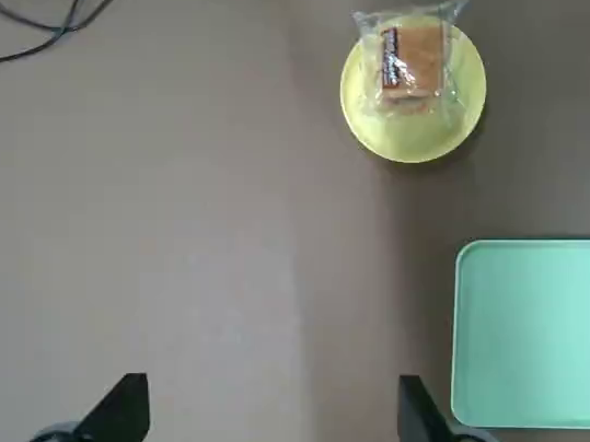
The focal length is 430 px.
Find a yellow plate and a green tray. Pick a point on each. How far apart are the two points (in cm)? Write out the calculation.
Yellow plate: pixel (412, 138), depth ~ 56.4 cm
Green tray: pixel (551, 347), depth ~ 58.2 cm
Gap across the image ~ 34.6 cm
Depth gap = 58.2 - 56.4 = 1.8 cm
Distance = sqrt(gap across the image**2 + depth gap**2) = sqrt(34.6**2 + 1.8**2) = 34.6 cm
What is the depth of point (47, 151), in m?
0.601
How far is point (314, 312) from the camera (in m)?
0.600
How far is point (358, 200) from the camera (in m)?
0.582
